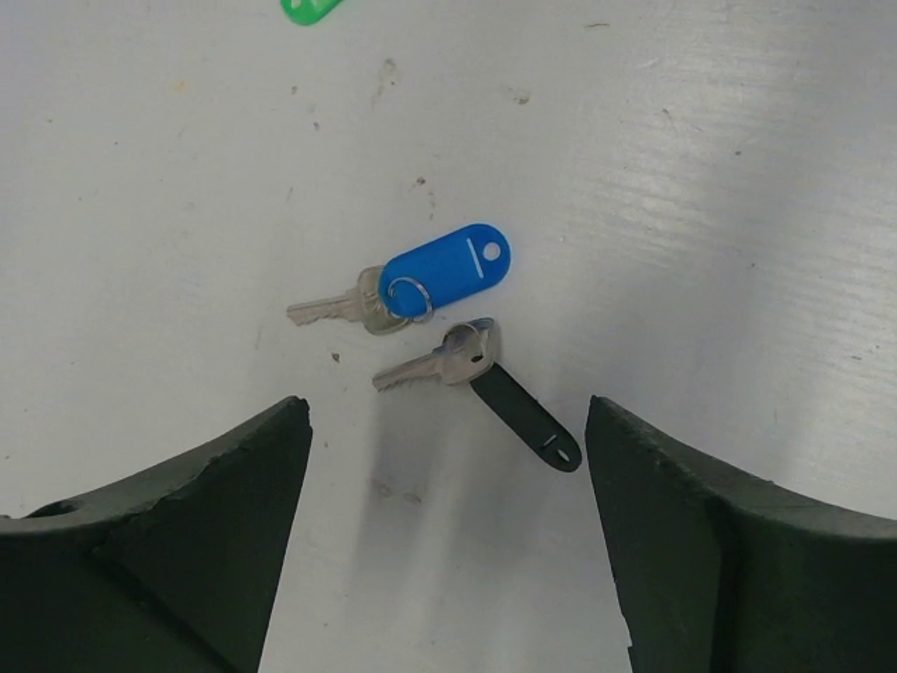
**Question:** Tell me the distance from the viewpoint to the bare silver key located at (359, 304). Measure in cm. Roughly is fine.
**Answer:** I'd say 20 centimetres.

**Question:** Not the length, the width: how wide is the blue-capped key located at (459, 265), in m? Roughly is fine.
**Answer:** 0.02 metres, roughly.

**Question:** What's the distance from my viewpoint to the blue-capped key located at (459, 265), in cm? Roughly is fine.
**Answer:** The depth is 18 centimetres.

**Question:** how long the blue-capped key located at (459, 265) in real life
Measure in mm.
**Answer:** It comes to about 48 millimetres.

